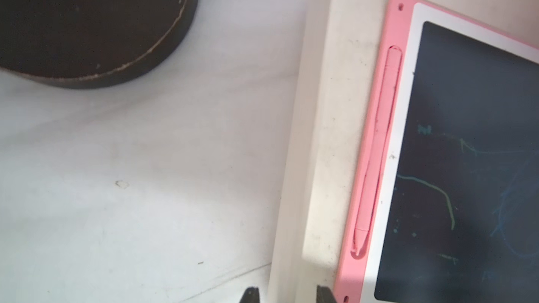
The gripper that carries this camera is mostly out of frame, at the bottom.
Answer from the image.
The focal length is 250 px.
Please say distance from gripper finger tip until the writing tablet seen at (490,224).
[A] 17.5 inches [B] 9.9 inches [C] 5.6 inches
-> [C] 5.6 inches
